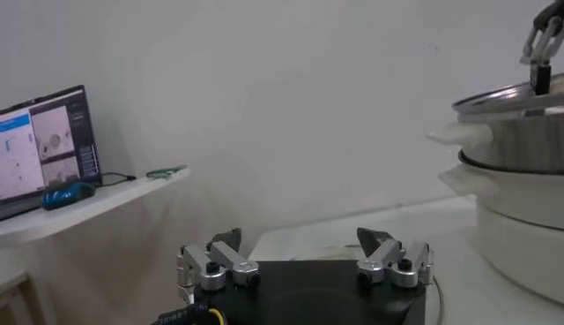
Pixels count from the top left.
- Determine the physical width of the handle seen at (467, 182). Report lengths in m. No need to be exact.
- The handle seen at (467, 182): about 0.03 m.
